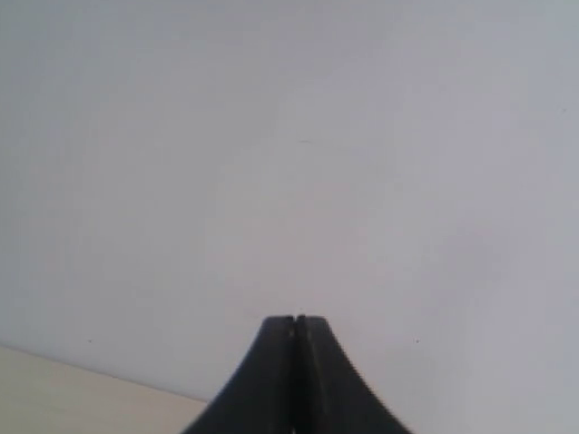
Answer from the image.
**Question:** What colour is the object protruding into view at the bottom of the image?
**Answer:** The object at the bottom of the image is black.

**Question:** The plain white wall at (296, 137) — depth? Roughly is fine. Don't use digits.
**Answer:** Sixty-four centimetres.

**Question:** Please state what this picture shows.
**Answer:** The picture shows a dark gripper-like object at the bottom edge in front of a largely blank, pale background.

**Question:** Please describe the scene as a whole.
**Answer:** The scene is dominated by a plain, pale surface that resembles a wall and bears a few small marks. A light beige area lies along the lower left, and a dark, pointed object, probably part of the gripper, rises from the bottom edge. No other distinct objects are visible.

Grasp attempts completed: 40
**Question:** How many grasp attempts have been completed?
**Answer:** 40 grasp attempts

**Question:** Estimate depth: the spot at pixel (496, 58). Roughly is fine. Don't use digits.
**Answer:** Sixty-four centimetres.

